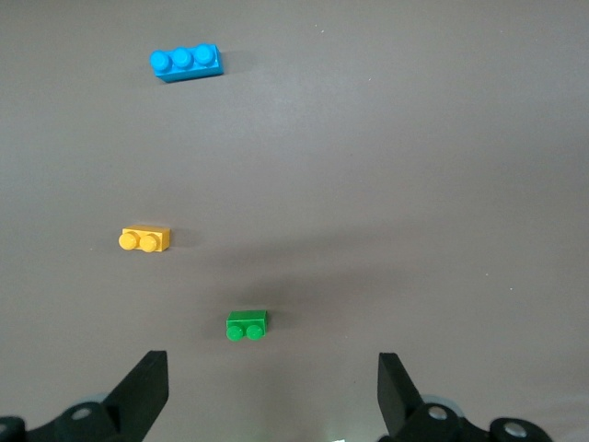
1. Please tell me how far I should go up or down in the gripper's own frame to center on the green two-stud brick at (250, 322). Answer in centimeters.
Move 13.5 centimeters down.
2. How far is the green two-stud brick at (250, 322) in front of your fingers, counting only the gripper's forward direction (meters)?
About 0.413 meters, forward only.
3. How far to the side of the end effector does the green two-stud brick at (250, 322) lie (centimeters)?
Around 6.7 centimeters to the left.
